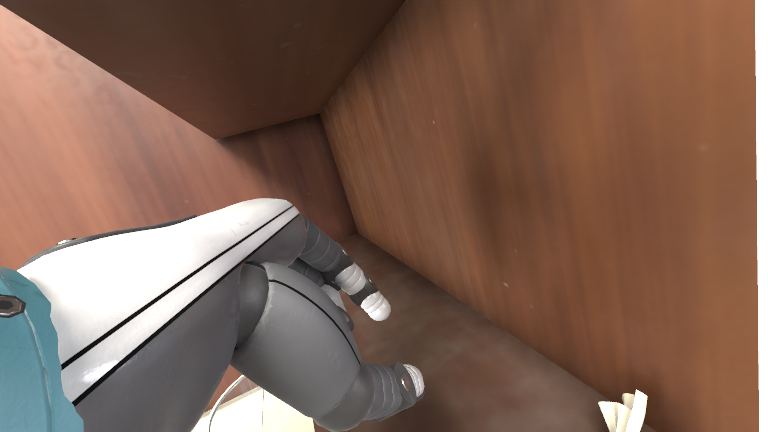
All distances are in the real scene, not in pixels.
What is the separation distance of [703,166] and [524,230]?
99 mm

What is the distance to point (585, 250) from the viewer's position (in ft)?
0.531

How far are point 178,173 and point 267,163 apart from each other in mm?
158

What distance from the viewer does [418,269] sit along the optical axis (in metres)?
0.415

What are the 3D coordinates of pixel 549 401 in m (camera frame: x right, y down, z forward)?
(0.103, 0.115, 0.192)

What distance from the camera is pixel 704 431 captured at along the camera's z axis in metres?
0.137

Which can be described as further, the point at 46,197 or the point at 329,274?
the point at 46,197

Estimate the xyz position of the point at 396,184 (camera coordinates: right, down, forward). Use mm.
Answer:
(15, -39, 381)

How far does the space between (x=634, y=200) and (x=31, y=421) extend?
0.583ft

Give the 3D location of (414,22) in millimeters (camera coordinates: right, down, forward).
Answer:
(23, -145, 231)

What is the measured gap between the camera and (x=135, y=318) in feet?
0.170

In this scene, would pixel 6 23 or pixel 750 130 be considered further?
pixel 6 23

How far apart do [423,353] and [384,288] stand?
14.4cm

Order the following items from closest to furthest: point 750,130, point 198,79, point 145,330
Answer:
point 145,330 < point 750,130 < point 198,79

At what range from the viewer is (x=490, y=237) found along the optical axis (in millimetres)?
236

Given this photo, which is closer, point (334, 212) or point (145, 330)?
point (145, 330)

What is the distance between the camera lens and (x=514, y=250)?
215 mm

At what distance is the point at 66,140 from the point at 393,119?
57.5cm

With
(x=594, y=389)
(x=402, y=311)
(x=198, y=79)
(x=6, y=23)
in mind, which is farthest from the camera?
(x=6, y=23)

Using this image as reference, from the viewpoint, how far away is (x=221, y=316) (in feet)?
0.213

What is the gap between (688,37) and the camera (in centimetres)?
9.9

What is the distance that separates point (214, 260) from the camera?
71mm

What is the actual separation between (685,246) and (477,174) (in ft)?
0.403
